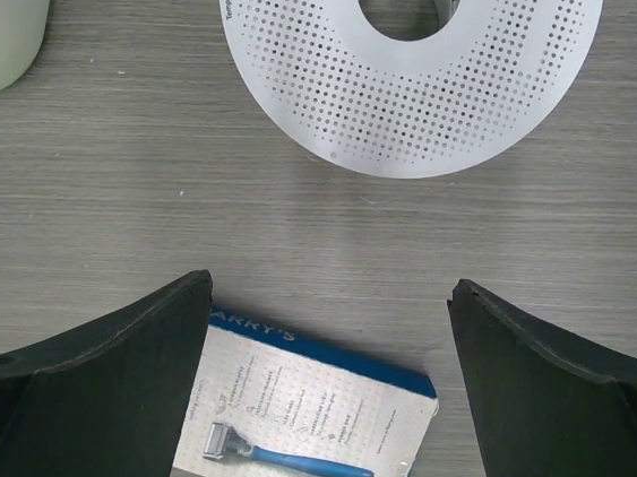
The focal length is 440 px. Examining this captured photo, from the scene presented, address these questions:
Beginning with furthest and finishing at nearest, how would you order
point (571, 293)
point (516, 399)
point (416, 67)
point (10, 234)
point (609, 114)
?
point (10, 234), point (571, 293), point (609, 114), point (416, 67), point (516, 399)

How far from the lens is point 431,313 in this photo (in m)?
0.320

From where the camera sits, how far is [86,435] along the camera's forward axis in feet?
0.260

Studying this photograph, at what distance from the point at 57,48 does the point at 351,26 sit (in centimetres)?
21.3

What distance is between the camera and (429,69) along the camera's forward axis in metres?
0.229

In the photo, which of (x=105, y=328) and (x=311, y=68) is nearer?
(x=105, y=328)

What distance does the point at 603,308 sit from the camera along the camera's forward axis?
1.019ft

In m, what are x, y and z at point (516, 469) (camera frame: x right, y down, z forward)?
(0.043, 0.050, 0.094)

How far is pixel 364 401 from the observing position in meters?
0.299

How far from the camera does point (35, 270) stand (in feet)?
1.099

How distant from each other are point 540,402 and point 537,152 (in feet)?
0.838

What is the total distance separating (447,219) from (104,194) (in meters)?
0.245

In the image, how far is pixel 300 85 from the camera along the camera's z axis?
23.6 centimetres

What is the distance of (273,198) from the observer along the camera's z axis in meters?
0.314

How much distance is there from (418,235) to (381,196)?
0.125 ft

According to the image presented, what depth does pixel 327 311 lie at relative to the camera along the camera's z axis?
32.5cm

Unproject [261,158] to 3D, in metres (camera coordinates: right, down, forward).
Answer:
(-0.039, -0.056, 0.310)

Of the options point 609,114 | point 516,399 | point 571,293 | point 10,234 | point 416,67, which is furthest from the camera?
point 10,234

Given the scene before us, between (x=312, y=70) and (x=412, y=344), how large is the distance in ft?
0.667

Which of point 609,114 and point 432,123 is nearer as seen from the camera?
point 432,123

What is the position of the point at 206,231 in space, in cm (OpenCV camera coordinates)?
(-8.0, -0.5, 32.1)

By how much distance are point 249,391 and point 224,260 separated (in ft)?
0.305
